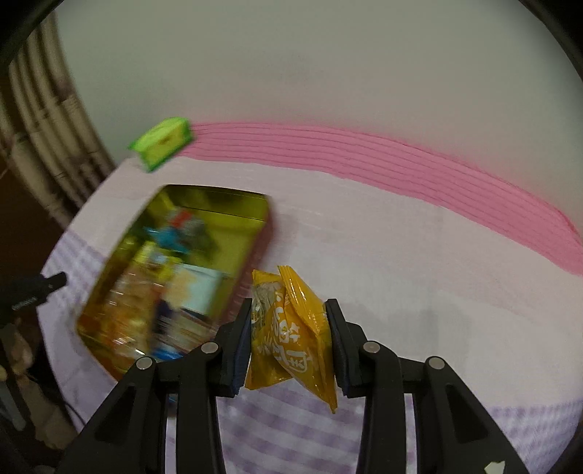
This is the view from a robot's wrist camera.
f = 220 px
From where this photo was taken, how far away is the surface at (265, 168)? Reply in plain English.
Answer:
About 339 mm from the camera.
Would you say the surface at (370, 93) lies more than 500 mm from where the camera is?
Answer:
no
Let me check the distance from the surface at (265, 168) to the surface at (275, 186). Reply in plain English.
Answer:
The distance is about 52 mm.
